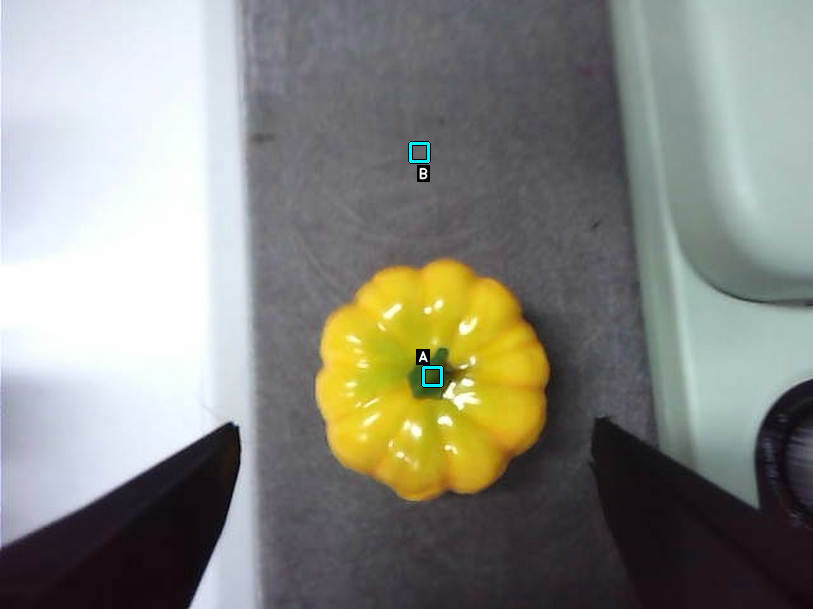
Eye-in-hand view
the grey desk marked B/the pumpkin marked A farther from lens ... the grey desk
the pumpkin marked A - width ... 0.074 meters
